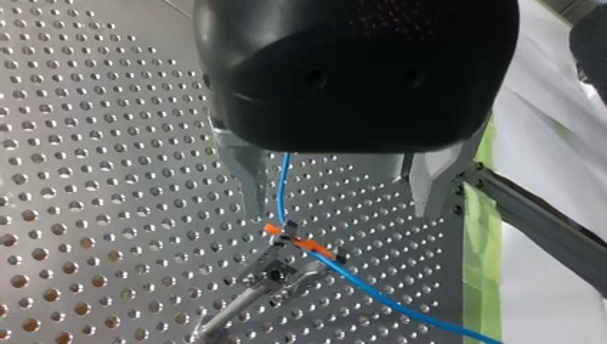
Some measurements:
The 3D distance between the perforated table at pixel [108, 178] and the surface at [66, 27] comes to 0.149 metres.
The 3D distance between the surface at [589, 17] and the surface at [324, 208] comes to 0.918 metres.
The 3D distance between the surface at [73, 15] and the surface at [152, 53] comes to 0.071 metres.
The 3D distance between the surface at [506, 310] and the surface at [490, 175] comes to 0.182 metres.
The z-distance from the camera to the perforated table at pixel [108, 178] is 0.328 metres.
